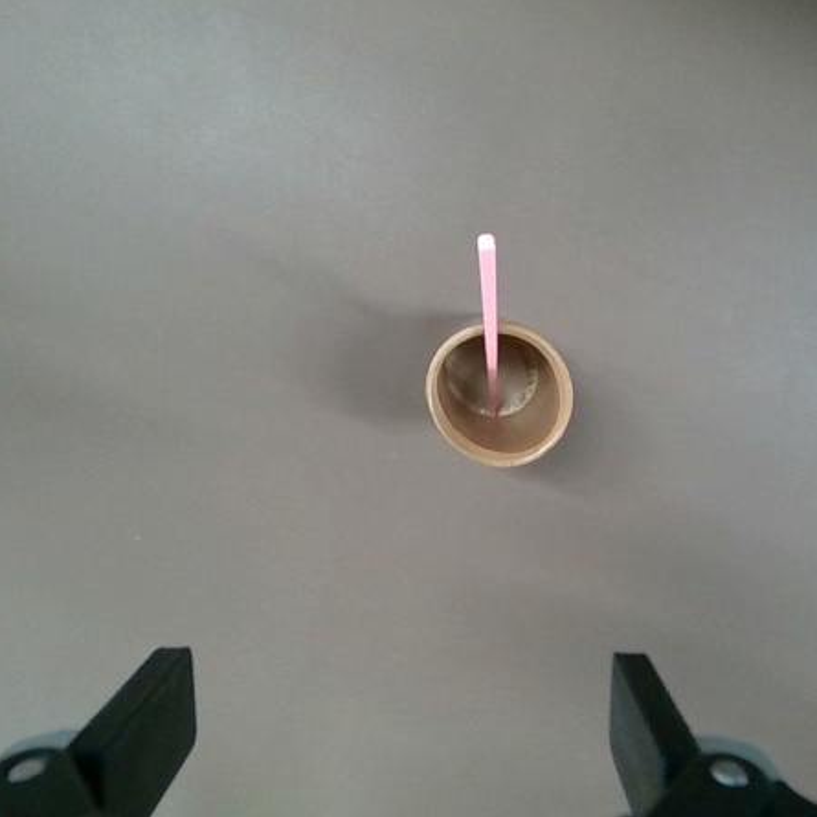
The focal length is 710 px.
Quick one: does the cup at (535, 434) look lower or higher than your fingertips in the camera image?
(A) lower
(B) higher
(B)

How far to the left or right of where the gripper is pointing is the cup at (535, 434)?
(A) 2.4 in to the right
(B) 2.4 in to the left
(A)

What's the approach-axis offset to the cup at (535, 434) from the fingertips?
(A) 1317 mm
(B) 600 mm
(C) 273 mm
(C)

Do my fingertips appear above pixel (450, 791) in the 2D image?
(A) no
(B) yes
(B)

